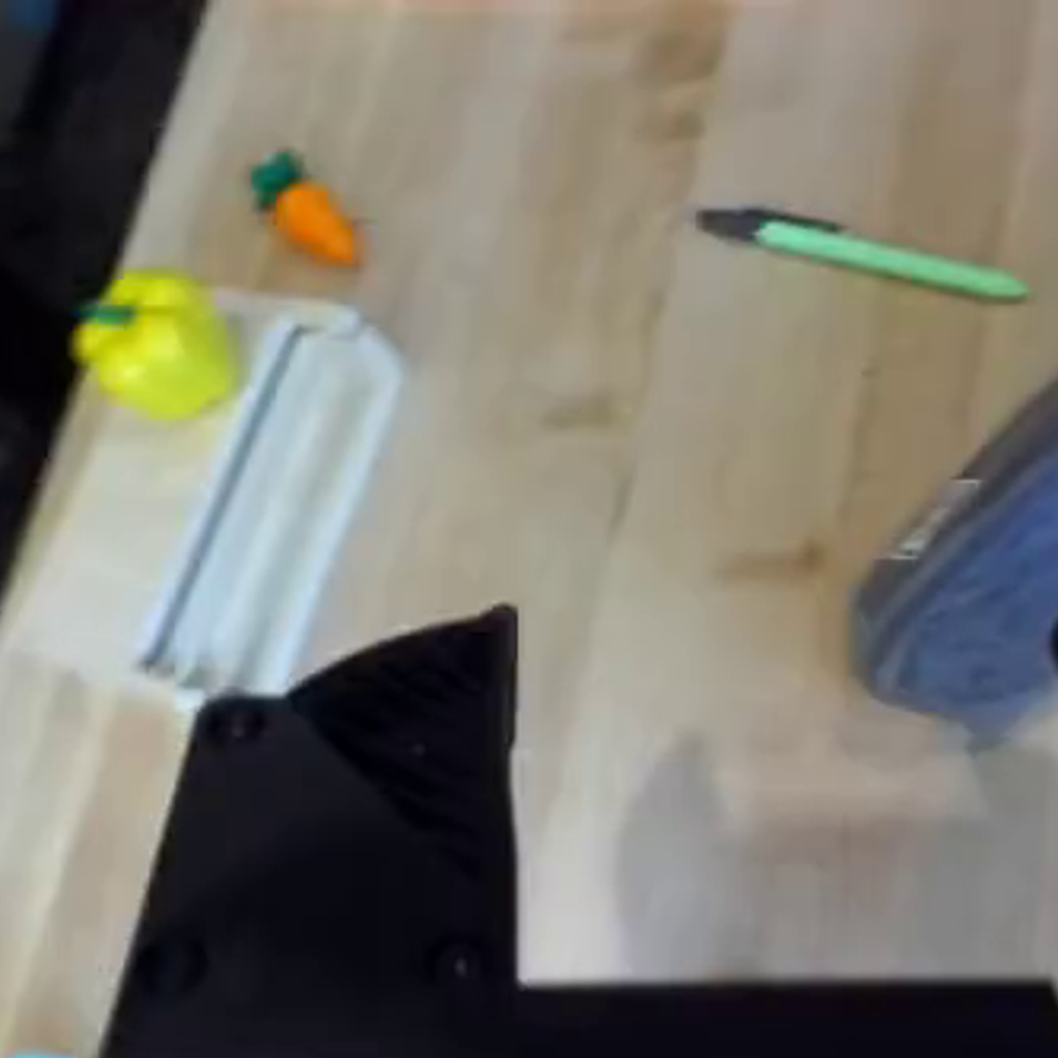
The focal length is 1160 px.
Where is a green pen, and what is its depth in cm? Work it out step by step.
Pixel: (818, 239)
Edge pixels: (700, 213), (1028, 289)
Size in the image = sqrt((1028 - 700)**2 + (289 - 213)**2) = 337 px
True size ~ 14.5 cm
Distance = focal length * true size / size in the image = 1160 * 14.5 / 337 = 49.9 cm
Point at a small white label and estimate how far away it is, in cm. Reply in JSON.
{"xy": [957, 490], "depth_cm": 39.5}
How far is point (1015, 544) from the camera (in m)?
0.362
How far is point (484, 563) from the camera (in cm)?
51.9
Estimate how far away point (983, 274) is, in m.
0.475
